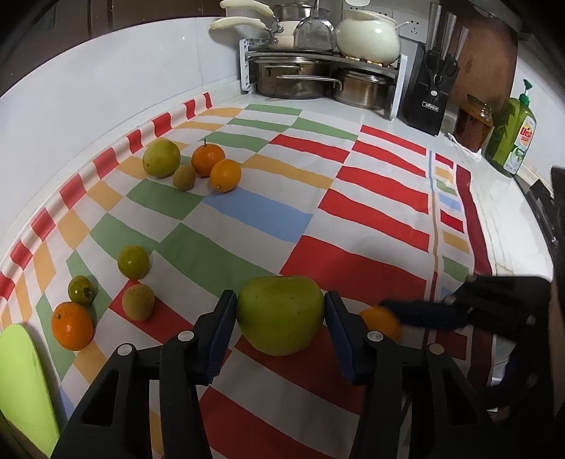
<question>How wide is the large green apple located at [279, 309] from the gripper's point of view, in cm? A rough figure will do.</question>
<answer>That'd be about 5 cm.</answer>
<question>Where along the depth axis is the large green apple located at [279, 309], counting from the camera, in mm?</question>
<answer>99 mm, roughly.</answer>
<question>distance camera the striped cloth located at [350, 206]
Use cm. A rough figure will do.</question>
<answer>Somewhere near 21 cm.</answer>
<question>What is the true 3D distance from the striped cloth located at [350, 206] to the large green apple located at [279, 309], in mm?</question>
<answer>I'd say 145 mm.</answer>
